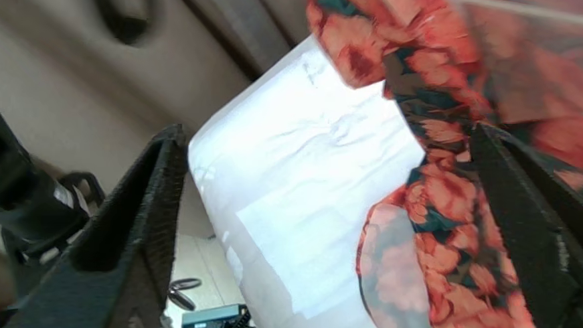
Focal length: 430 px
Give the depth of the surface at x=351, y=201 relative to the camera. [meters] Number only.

0.733

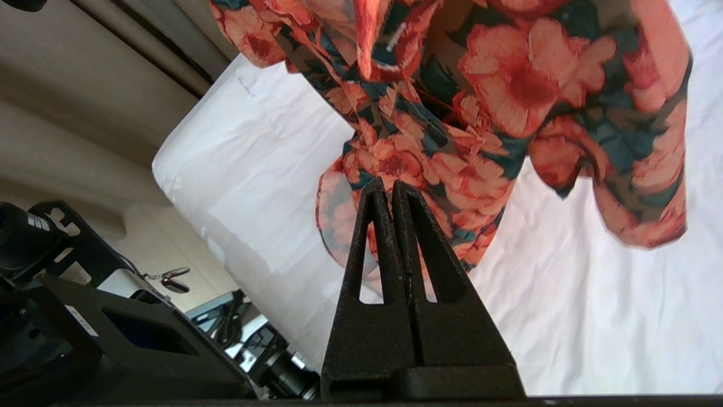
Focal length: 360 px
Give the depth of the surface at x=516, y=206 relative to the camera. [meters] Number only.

0.677

